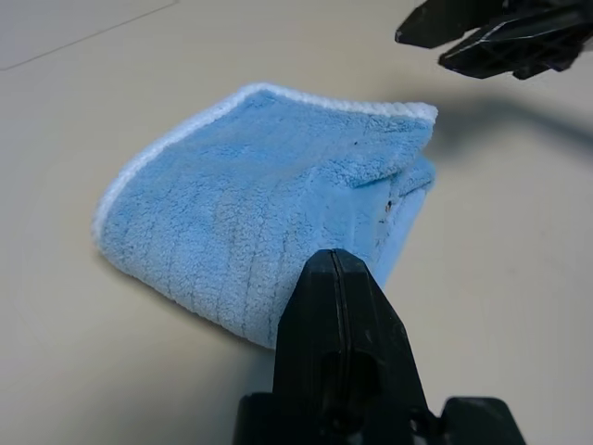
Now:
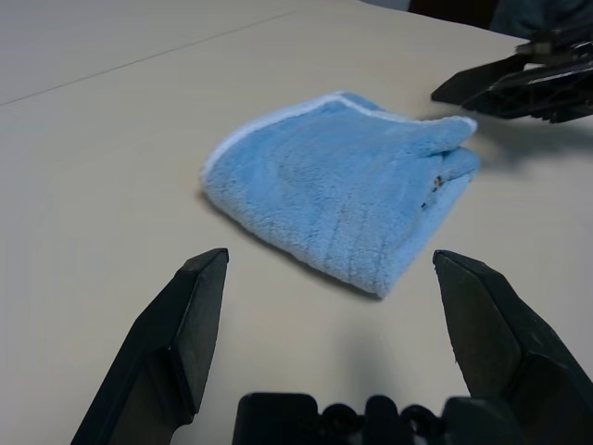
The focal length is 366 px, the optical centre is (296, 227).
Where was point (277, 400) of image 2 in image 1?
on the gripper
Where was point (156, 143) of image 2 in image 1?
[45, 181]
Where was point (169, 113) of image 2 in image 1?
[62, 135]
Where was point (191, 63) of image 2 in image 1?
[92, 61]
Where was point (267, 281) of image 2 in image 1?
[193, 371]
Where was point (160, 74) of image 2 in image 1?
[52, 79]
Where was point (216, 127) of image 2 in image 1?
[124, 150]
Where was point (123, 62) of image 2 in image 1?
[1, 64]
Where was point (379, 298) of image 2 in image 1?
hidden
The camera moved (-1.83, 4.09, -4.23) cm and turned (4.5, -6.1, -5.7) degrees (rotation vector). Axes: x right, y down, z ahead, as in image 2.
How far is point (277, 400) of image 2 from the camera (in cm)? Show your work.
Match in image 1: it moves with the camera, so can't triangulate
Depth ~ 6.3 cm
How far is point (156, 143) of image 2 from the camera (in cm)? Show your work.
Match in image 1: (45, 181)
Lens distortion: small
Without the rotation = (45, 181) rotated by (-4.5, 6.1, 5.7) degrees = (104, 191)
Parallax in x = 104 - 156 = -52 px
Pixels from centre = 104 - 296 = -192 px
Depth = (focal length * move right - pixels from centre * move ahead) / parallax = (366 * (-1.83) - (-192) * (-4.23)) / (-52) = (-669.78 - 812.16) / (-52) = -1481.94 / (-52) = 28.5 cm
